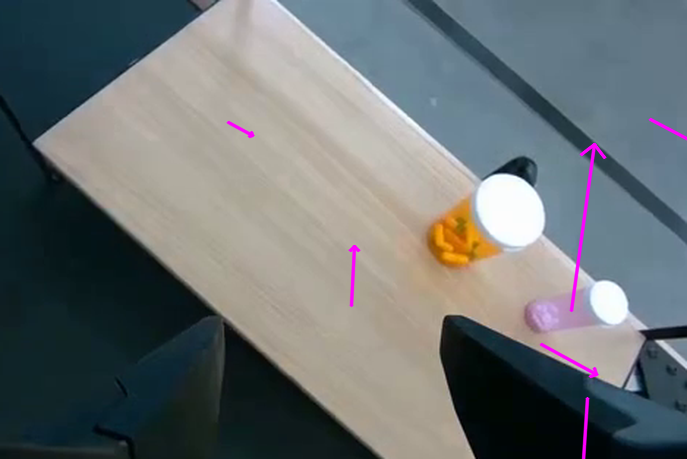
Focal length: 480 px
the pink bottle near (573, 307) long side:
2.5 inches
